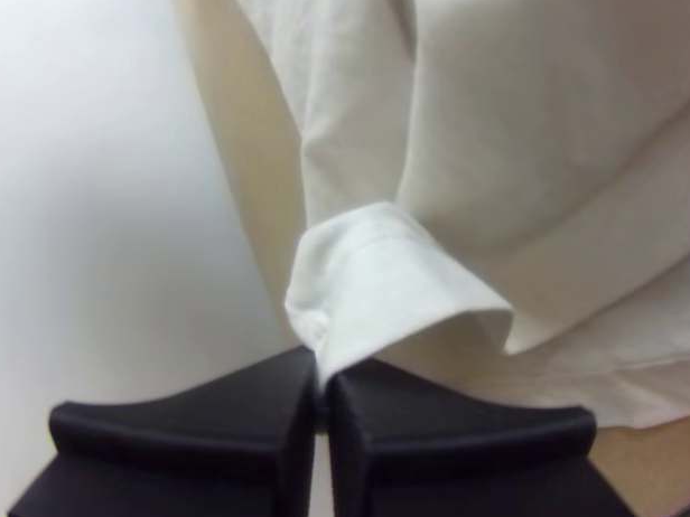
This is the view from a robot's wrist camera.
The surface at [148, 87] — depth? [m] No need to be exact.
About 0.47 metres.
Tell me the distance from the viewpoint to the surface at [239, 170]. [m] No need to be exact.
About 0.33 metres.
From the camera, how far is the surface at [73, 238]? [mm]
About 382 millimetres.
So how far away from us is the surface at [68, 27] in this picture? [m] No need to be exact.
About 0.43 metres.
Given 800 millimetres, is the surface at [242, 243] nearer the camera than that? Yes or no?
Yes.
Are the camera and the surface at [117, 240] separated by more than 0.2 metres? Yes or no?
Yes.
